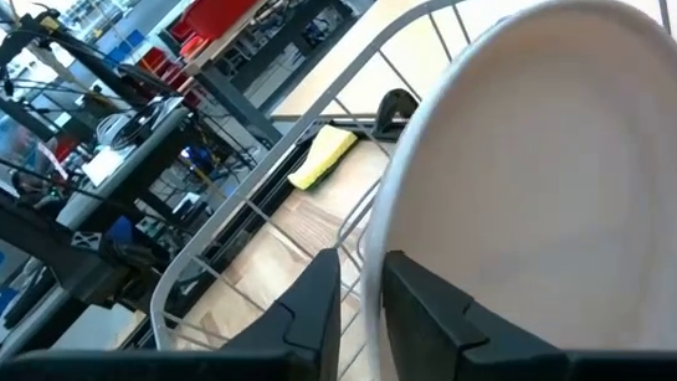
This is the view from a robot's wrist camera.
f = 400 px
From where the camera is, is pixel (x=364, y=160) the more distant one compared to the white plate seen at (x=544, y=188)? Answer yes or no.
yes

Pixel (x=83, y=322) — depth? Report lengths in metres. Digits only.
0.821

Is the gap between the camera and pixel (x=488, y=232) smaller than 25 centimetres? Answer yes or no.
yes

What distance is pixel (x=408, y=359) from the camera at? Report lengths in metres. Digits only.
0.082

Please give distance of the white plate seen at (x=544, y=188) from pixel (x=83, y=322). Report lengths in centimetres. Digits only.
94.9

